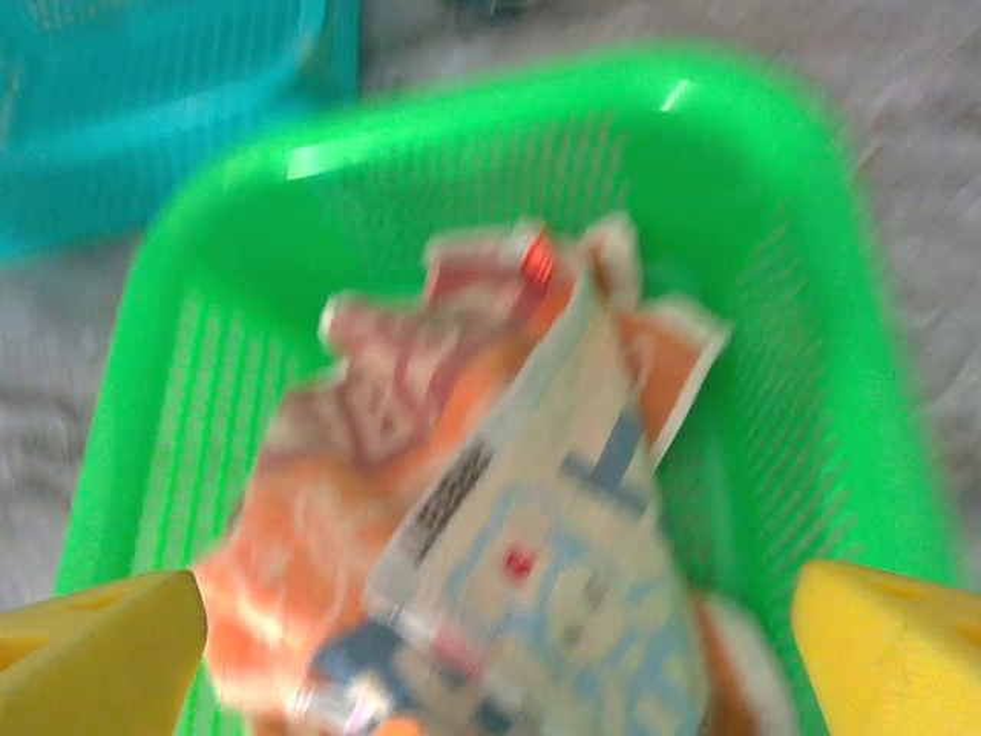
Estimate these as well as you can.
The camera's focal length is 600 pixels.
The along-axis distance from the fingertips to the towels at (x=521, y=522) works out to 8.5 cm.
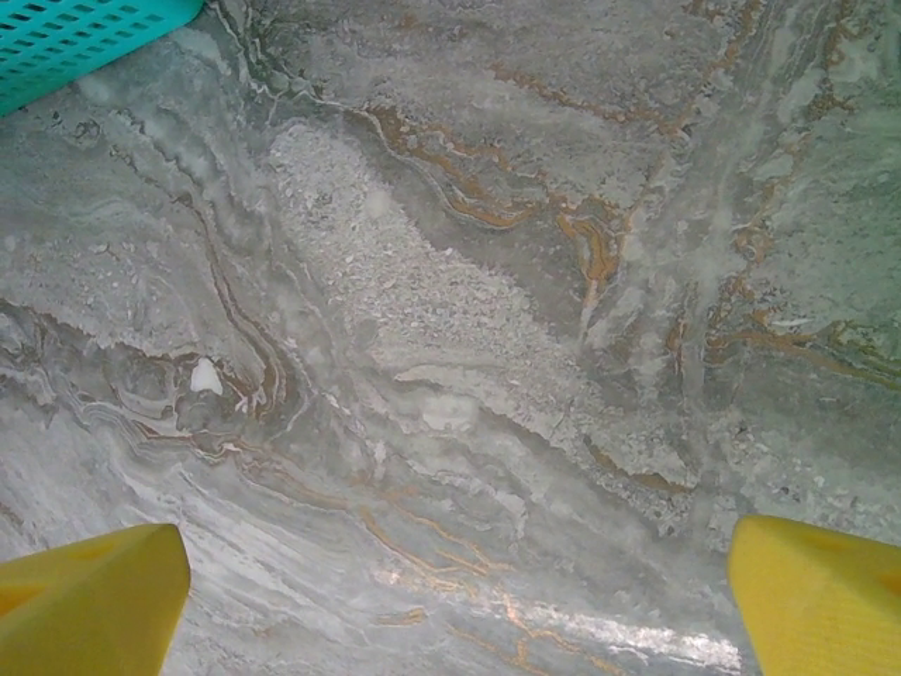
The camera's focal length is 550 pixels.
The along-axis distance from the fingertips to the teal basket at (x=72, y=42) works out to 22.5 cm.
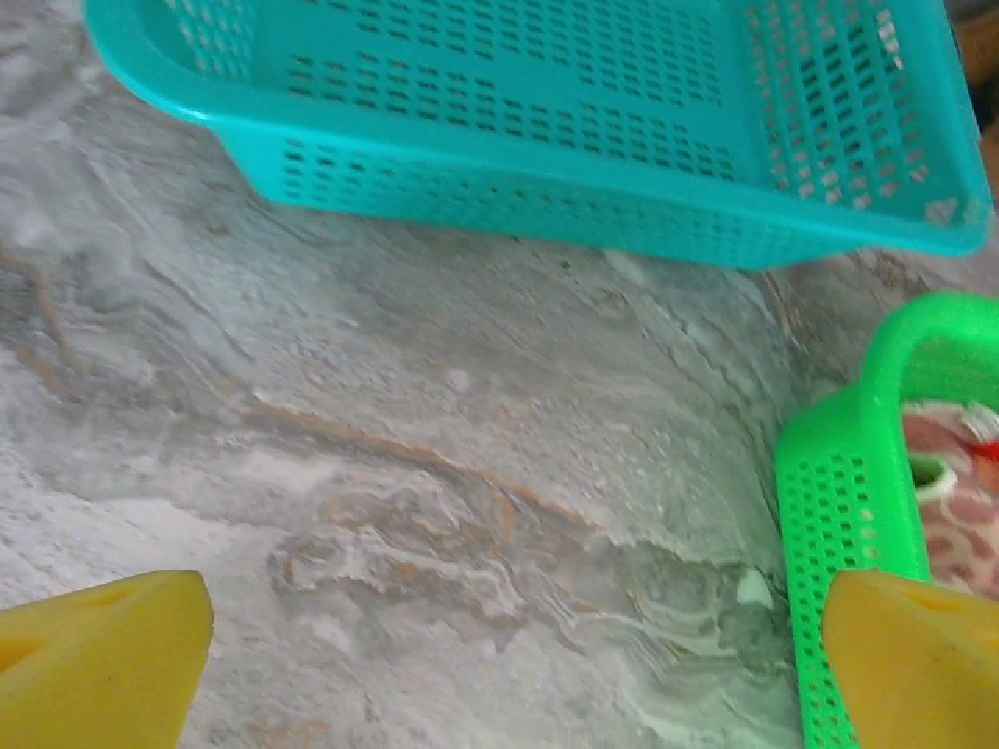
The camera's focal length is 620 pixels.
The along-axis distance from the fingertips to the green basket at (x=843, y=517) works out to 13.6 cm.
